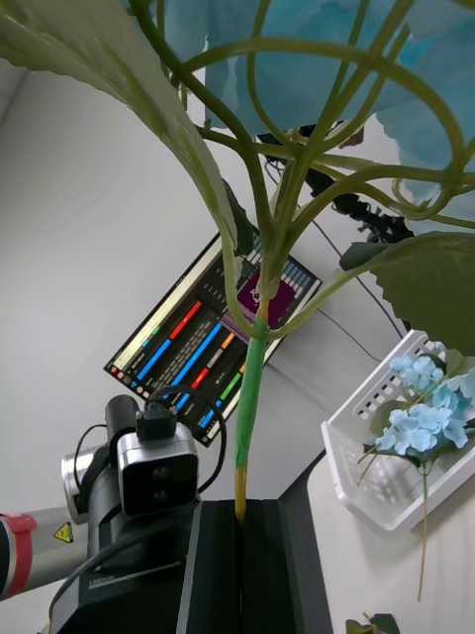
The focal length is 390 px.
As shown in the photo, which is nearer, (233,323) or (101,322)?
(233,323)

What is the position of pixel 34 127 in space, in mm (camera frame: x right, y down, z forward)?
(-1137, -1096, 2208)

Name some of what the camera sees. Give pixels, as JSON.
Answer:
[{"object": "light-blue artificial hydrangea", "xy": [297, 69]}]

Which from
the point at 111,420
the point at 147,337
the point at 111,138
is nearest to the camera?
the point at 111,420

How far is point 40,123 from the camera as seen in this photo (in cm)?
220.4

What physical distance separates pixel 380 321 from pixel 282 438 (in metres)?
0.95

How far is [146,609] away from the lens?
0.20m

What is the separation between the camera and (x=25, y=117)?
7.233ft

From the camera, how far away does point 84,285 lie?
2288 mm

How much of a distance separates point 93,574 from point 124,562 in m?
0.02

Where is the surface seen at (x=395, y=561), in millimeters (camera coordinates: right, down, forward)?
(260, 387, 614)

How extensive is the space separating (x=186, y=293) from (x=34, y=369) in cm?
111.4

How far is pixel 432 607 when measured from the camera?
0.52 meters

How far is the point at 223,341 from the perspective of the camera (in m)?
1.98

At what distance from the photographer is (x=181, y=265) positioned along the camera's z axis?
7.446 feet

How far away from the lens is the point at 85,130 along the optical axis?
2199 mm

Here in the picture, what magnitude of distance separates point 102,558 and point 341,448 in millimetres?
649

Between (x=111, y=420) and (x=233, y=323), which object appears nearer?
(x=111, y=420)
